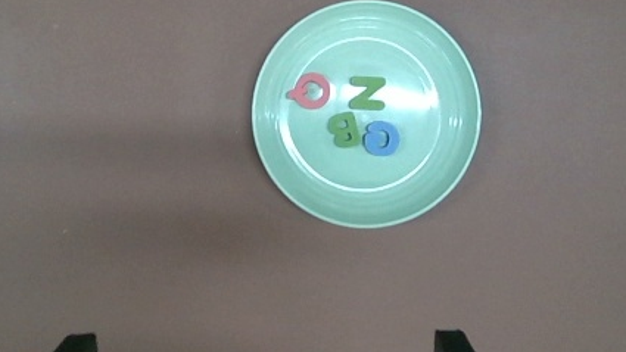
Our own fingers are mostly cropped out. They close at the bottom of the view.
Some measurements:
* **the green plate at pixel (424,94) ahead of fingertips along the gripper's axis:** 0.352 m
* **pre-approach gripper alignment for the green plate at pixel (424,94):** right 0.122 m / up 0.054 m
